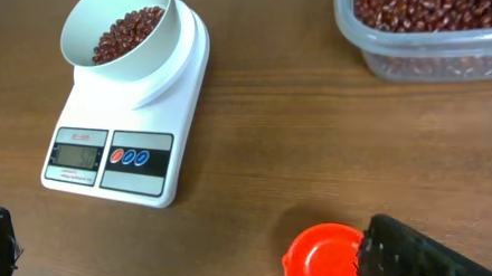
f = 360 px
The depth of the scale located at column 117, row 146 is 341 mm.
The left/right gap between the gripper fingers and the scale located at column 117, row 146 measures 71 mm to the left.
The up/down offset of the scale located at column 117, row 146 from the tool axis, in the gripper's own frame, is 114 mm down.
